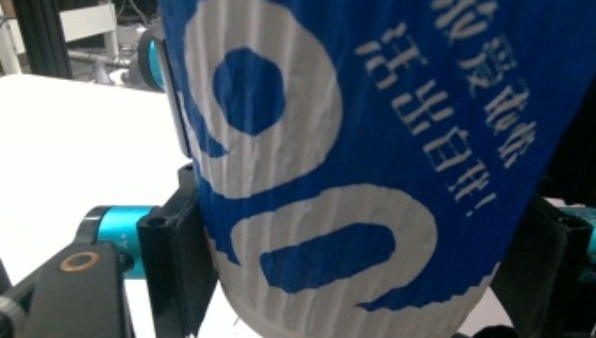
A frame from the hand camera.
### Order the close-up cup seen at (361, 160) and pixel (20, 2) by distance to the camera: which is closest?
the close-up cup seen at (361, 160)

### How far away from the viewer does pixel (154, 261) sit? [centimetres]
7.7 centimetres

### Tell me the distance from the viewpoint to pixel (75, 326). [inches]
2.1 inches

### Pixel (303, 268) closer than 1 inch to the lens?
no

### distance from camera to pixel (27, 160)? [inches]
14.4 inches

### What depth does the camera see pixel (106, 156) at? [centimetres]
38.5 centimetres

